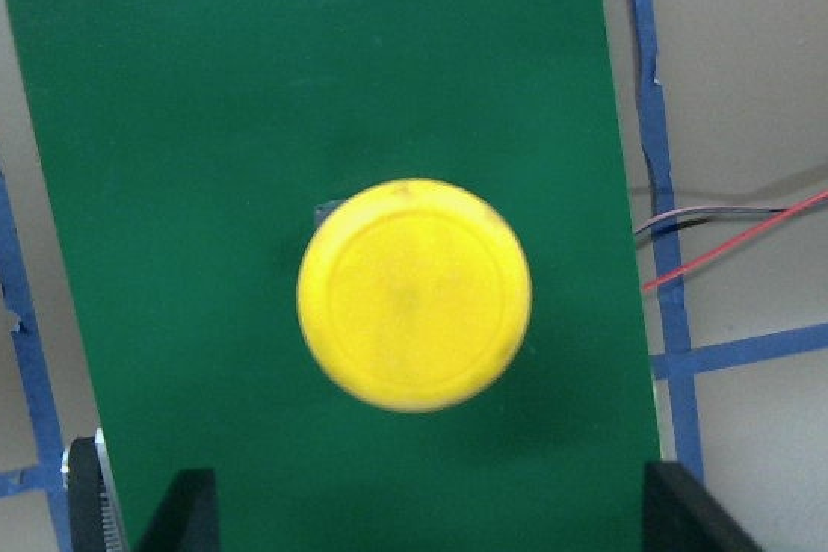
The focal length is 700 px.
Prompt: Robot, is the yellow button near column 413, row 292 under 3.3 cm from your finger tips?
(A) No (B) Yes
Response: A

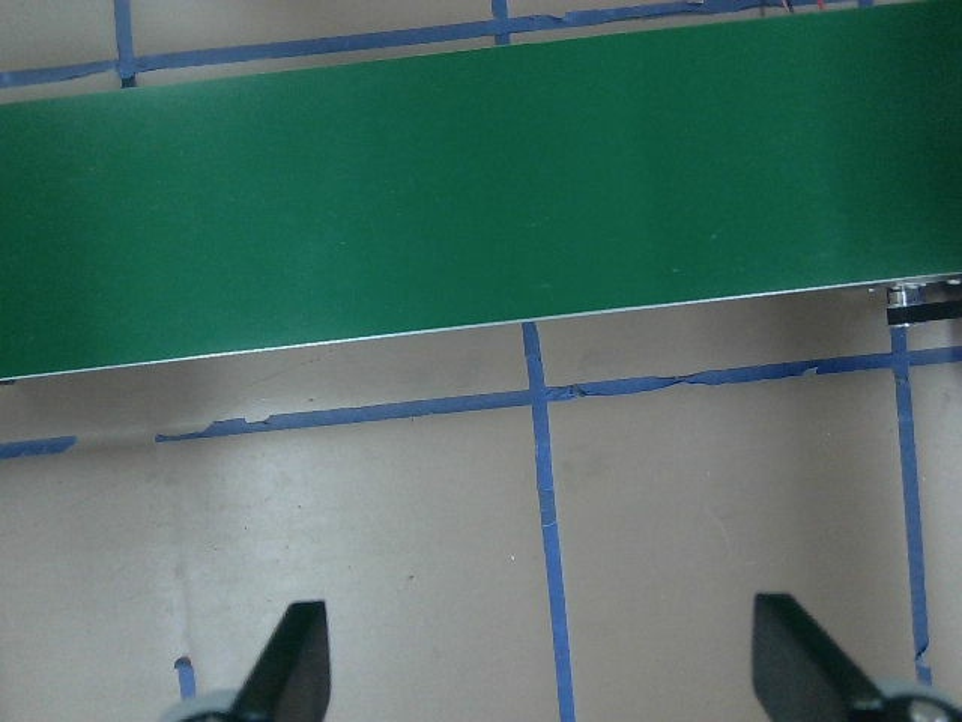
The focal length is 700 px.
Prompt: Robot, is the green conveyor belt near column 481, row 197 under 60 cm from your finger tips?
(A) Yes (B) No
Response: A

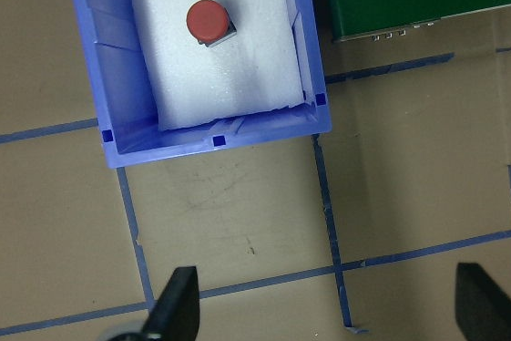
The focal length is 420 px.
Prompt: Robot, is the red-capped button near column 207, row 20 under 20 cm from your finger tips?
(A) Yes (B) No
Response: B

